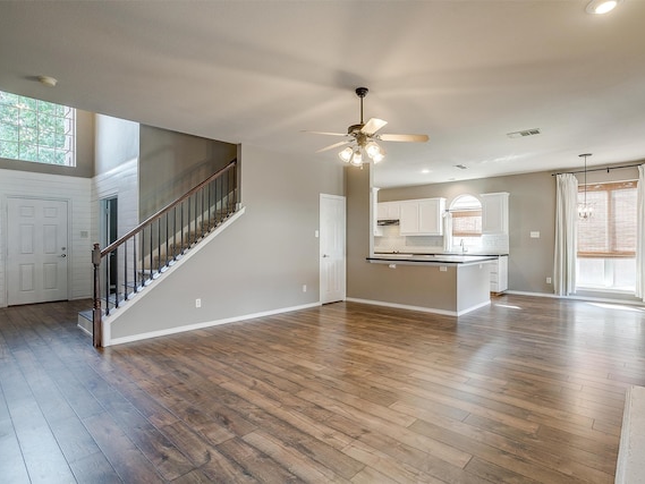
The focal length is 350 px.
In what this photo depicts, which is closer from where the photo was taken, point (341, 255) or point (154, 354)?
point (154, 354)

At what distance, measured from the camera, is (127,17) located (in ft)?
7.79

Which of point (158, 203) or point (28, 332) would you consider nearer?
point (28, 332)

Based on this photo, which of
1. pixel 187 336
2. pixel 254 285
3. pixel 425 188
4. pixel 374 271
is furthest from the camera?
pixel 425 188

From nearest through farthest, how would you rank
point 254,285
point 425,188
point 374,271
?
point 254,285
point 374,271
point 425,188

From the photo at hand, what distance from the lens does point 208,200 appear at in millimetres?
6171

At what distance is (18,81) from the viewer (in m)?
3.28

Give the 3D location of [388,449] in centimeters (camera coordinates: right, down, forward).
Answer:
(39, 122, 207)

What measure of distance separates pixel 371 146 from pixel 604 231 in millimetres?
6183

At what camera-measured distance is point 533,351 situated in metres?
3.81

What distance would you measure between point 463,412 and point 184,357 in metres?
2.77

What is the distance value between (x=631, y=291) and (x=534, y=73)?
5782mm

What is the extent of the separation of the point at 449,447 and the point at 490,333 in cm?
287

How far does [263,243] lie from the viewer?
227 inches

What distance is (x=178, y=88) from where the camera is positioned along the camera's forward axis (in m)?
3.50

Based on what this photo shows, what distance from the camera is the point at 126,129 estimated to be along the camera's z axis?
20.4 feet

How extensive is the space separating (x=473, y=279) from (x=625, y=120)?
10.1ft

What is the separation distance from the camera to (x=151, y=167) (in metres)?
5.86

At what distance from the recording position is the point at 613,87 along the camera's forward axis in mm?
3308

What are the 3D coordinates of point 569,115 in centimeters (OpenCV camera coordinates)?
(290, -149, 405)

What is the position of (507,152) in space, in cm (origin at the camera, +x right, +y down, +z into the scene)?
(312, -151, 586)

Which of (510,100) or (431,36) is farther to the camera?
(510,100)

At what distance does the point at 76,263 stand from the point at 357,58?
7.18m
